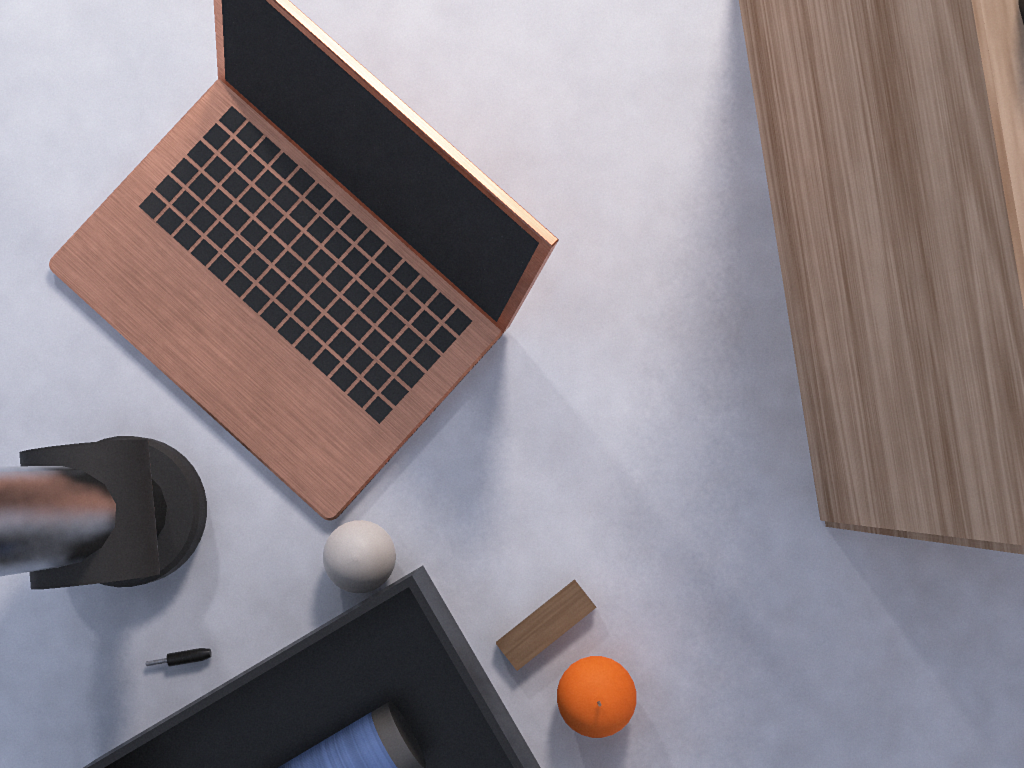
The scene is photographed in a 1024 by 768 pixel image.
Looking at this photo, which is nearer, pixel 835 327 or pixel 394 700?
pixel 835 327

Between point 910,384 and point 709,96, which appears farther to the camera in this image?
point 709,96

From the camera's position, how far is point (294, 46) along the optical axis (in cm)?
96.4

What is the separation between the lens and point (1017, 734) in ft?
3.573

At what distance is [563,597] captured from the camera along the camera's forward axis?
1.083 metres

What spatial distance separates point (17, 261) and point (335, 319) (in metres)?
0.266

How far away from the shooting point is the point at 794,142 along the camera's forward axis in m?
1.009

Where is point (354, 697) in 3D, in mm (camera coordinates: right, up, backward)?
(-125, -249, -1089)

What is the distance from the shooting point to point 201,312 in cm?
110.2

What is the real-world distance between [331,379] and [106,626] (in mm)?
267

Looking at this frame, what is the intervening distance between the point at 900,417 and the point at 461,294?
394 mm

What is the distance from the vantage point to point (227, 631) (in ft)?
3.595

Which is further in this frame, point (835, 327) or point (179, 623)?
point (179, 623)

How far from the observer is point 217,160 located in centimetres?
111.0

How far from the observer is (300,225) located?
1107 millimetres

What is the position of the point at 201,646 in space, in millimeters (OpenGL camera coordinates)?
(-248, -209, -1095)

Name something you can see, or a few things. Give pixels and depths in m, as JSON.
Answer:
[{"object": "laptop", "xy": [307, 256], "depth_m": 1.104}, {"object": "block", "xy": [545, 625], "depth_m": 1.081}]

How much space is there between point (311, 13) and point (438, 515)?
42.6 cm
